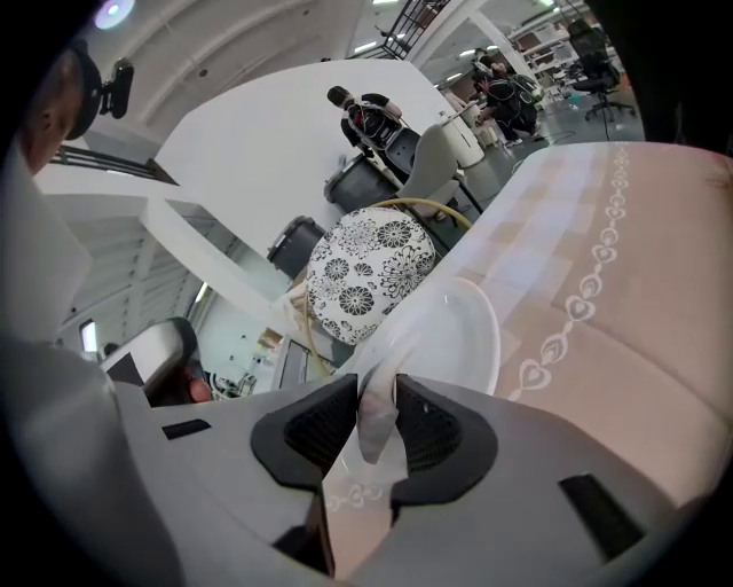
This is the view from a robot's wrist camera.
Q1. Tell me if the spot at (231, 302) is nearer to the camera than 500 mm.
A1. No

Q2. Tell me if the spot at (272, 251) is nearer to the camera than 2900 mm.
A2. Yes

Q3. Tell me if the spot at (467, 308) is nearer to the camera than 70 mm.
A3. No

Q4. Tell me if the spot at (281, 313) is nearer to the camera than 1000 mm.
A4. Yes

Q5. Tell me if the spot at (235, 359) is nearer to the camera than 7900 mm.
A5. Yes

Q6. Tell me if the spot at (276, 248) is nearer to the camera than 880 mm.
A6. No

